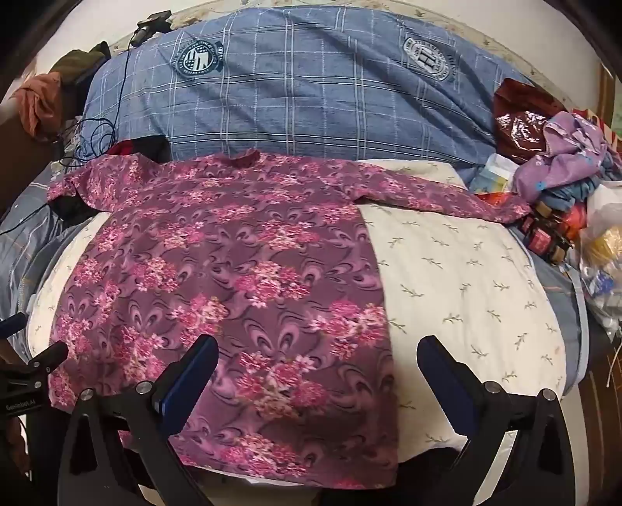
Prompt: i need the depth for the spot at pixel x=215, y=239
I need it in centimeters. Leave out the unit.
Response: 28.6

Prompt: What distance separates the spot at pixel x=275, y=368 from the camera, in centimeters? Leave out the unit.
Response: 19.4

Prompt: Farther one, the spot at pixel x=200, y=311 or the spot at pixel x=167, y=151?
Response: spot at pixel x=167, y=151

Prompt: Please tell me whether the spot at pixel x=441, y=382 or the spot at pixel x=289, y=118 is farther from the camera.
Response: spot at pixel x=289, y=118

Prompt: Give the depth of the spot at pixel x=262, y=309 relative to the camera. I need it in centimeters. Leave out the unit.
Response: 23.0

